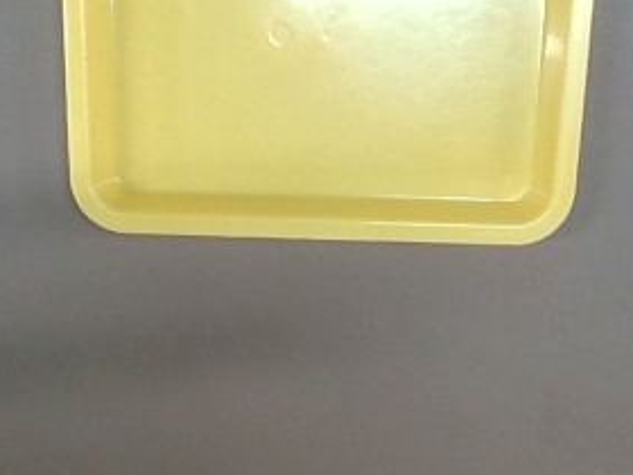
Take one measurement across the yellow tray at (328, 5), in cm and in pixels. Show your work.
Actual size ~ 32.9 cm
Edge pixels: (65, 18), (589, 29)
Apparent size = sqrt((589 - 65)**2 + (29 - 18)**2) = 524 px
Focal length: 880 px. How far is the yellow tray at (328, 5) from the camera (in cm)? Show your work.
Depth = focal length * actual size / apparent size = 880 * 32.9 / 524 = 55.3 cm
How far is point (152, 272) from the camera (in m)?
0.618
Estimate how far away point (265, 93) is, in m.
0.584
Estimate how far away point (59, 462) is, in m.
0.658
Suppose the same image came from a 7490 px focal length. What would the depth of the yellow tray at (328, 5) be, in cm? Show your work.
Depth = focal length * actual size / apparent size = 7490 * 32.9 / 524 = 470.3 cm
